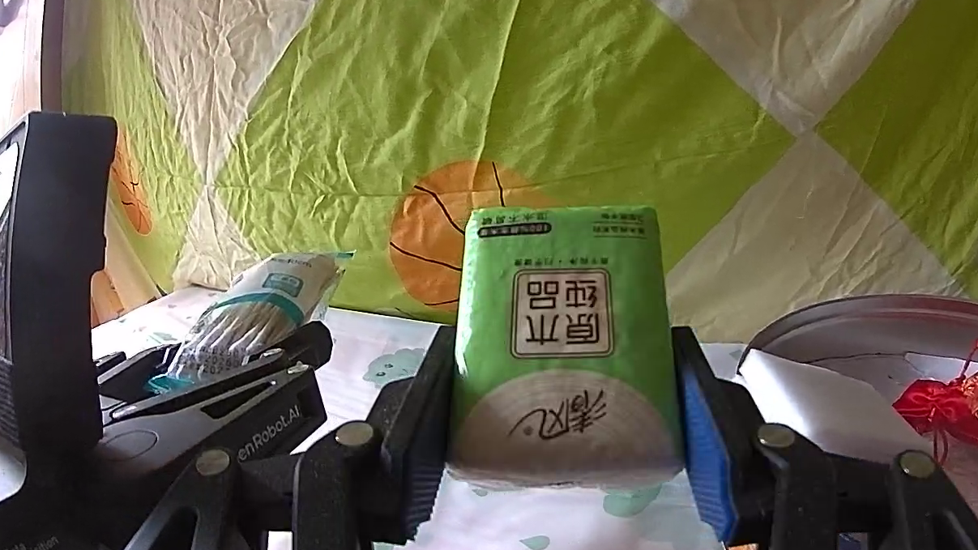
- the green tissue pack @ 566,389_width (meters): 0.047
